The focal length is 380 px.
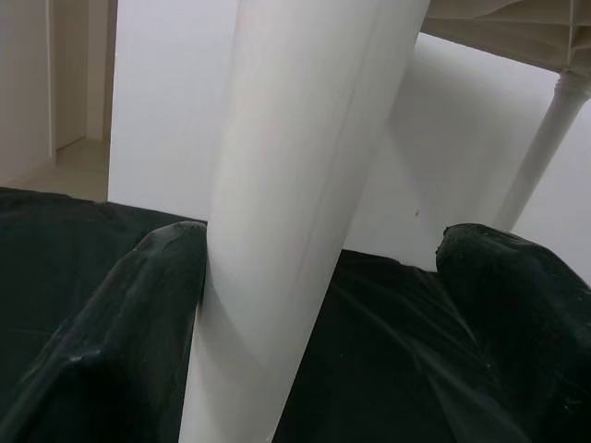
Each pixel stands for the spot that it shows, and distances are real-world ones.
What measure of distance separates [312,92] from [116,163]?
0.554m

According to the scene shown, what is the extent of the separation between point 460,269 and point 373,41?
5.3cm

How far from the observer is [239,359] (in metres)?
0.090

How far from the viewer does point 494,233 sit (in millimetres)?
82

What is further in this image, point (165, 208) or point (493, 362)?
point (165, 208)

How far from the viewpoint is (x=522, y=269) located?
0.068 metres

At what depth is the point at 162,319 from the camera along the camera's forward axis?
0.210ft

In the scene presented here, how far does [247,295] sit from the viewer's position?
0.084 m

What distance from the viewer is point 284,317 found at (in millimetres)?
87

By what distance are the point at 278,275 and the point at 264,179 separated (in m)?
0.021

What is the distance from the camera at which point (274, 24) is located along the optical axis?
70 millimetres

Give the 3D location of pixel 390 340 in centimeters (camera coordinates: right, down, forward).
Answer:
(13.0, 16.6, 52.9)

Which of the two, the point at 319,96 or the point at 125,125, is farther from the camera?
the point at 125,125

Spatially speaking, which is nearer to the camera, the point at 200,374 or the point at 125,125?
the point at 200,374

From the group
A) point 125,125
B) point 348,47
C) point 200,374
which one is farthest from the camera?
point 125,125

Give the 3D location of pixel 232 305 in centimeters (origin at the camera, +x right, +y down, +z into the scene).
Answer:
(-1.5, 1.9, 8.6)

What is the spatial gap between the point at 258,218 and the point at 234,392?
4.7 centimetres

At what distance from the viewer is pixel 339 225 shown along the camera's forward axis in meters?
0.084

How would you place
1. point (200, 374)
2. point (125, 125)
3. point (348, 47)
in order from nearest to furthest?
point (348, 47) → point (200, 374) → point (125, 125)

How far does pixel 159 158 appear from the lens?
556mm

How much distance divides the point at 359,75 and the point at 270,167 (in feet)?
0.080

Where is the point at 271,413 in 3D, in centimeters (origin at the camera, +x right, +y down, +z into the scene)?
(-0.7, 5.2, 10.2)
